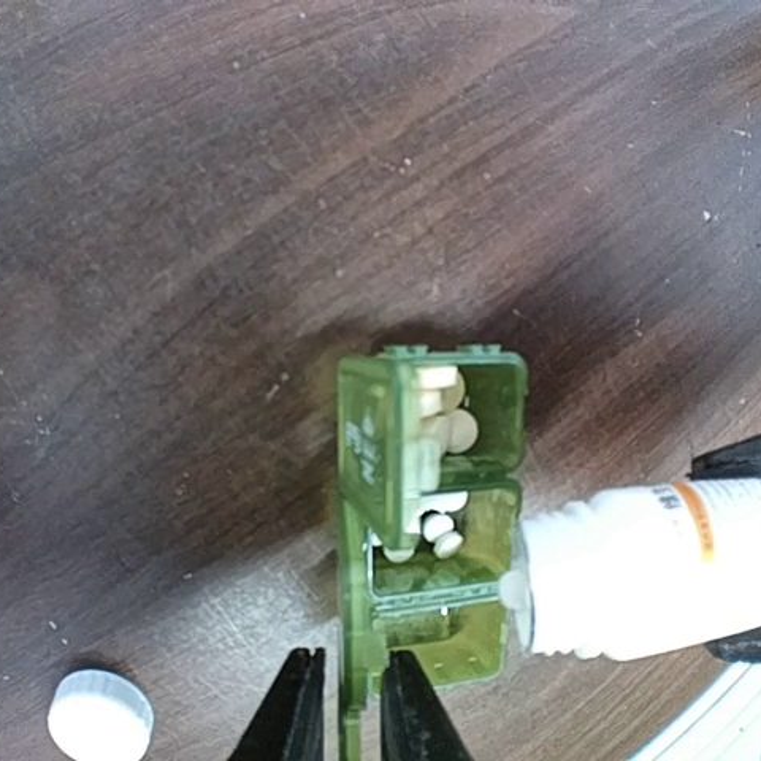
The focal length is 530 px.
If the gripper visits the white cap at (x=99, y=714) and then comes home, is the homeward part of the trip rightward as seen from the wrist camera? yes
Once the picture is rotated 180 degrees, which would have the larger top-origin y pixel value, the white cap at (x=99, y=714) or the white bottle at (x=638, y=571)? the white bottle
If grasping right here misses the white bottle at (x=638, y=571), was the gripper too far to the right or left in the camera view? left
